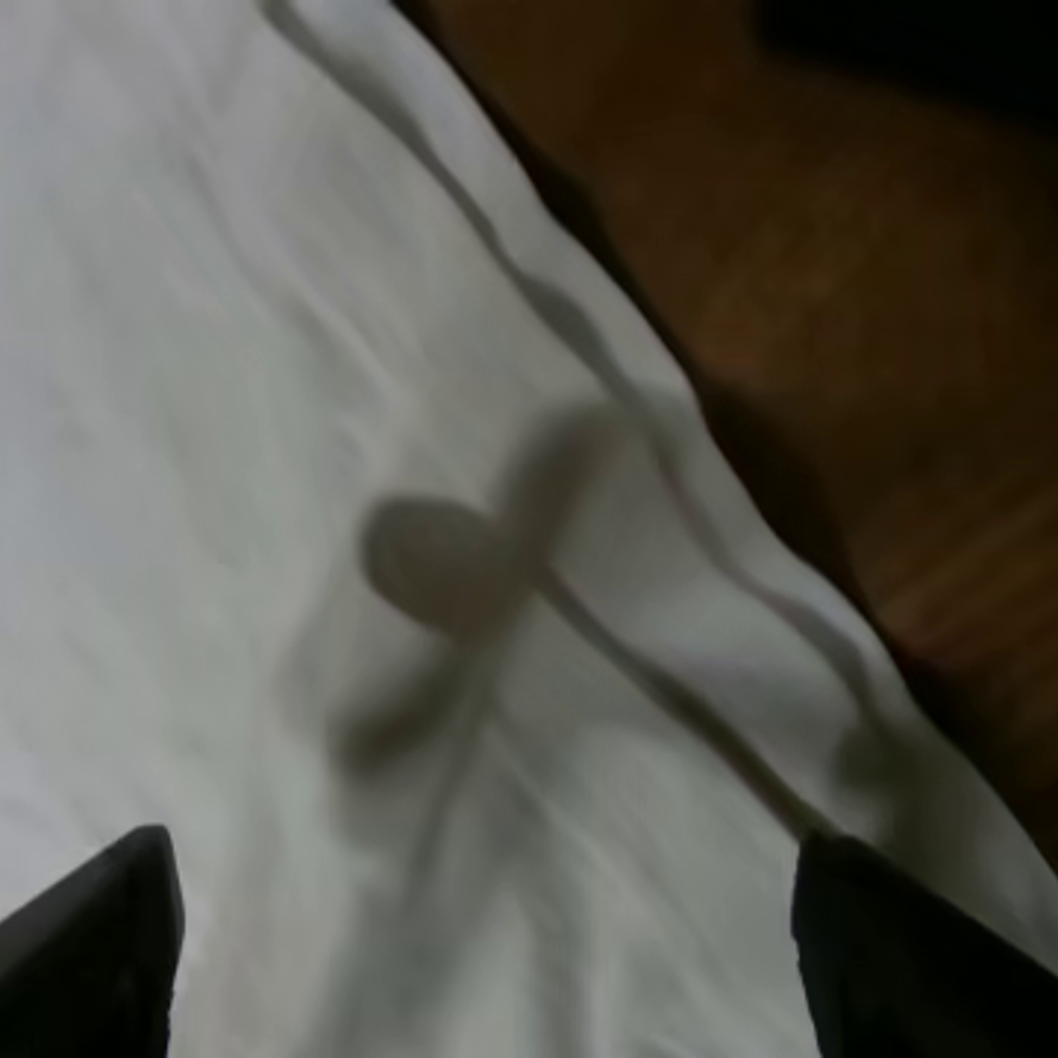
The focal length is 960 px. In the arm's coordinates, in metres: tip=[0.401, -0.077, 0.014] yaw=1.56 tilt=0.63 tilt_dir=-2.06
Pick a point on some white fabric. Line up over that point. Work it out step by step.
White fabric: pixel (174, 304)
Going straight down, the gripper lands at: (629, 781)
Offset right in the image ≈ -0.084 m
Offset up in the image ≈ 0.061 m
Image right, in the arm's axes = (cos(yaw), sin(yaw)) = (cos(1.56), sin(1.56)) = (0.011, 1.000)
Image up, in the arm's axes = (-sin(yaw), cos(yaw)) = (-1.000, 0.011)
Move = offset right · image right + offset up · image up = -0.084 · (0.011, 1.000) + 0.061 · (-1.000, 0.011) = (-0.062, -0.083) m
Target = tip + move = (0.401, -0.077) + (-0.062, -0.083) = (0.339, -0.160) m
Length of the move = √((-0.062)² + (-0.083)²) = 0.104 m
Already lined up (within 0.02 m)? 0.104 ≥ 0.02, so no
